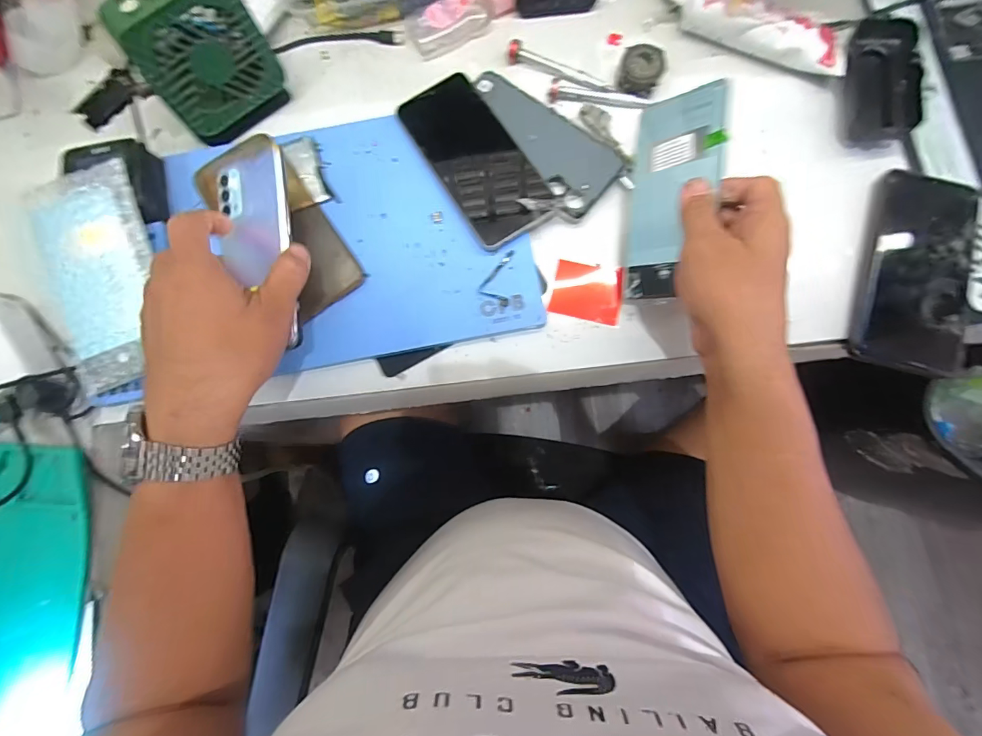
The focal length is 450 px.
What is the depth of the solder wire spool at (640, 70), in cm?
40.8
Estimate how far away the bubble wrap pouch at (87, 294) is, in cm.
36.5
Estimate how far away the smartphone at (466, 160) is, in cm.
39.9
